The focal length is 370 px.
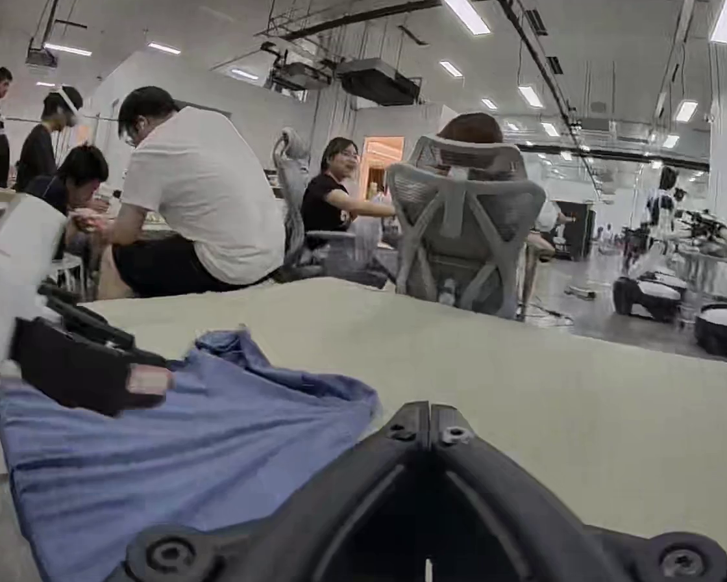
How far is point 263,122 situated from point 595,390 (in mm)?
7948

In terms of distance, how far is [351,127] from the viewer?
7817 millimetres

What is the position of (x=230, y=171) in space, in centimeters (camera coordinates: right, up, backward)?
(-45.3, 37.6, -114.3)

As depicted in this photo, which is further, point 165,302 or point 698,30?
point 698,30

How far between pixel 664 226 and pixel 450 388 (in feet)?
10.859

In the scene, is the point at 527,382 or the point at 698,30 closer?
the point at 527,382

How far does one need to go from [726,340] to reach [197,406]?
302.7 centimetres

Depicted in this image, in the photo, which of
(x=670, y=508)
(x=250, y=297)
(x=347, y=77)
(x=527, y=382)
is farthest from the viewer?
(x=347, y=77)

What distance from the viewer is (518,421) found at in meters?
0.519

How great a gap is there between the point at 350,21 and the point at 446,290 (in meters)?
5.451

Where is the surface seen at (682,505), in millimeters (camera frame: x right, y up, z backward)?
(355, -277, -279)

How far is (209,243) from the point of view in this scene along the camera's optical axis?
1.141 meters

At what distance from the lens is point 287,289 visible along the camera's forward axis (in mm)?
1233

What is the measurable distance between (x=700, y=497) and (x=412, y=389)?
0.475 meters

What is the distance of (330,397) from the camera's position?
0.553 metres

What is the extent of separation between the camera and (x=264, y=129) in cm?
716.2

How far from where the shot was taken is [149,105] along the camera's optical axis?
108.9 cm

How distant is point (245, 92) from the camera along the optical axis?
270.15 inches

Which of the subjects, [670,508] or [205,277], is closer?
[670,508]

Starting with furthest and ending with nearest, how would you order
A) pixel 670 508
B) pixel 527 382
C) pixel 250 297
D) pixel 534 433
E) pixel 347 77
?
pixel 347 77 > pixel 250 297 > pixel 527 382 > pixel 534 433 > pixel 670 508

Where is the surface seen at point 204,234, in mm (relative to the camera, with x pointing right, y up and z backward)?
(-520, 169, -1135)

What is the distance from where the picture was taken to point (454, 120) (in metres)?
1.099

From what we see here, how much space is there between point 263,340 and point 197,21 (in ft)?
28.752
